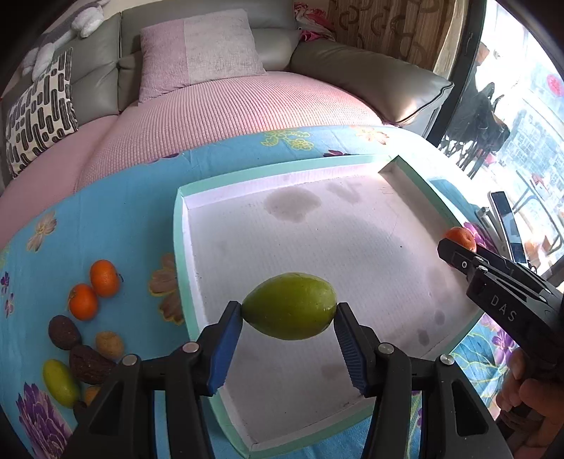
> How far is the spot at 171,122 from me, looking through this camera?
Roughly 32.5 centimetres from the viewpoint.
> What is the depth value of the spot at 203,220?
Somewhere near 20.4 centimetres.
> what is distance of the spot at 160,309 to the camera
Around 15.6 centimetres.
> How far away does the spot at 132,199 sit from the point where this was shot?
Its depth is about 21.6 centimetres.
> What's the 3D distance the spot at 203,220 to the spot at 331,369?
About 17.7 centimetres.
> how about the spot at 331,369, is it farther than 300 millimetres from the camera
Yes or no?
No.
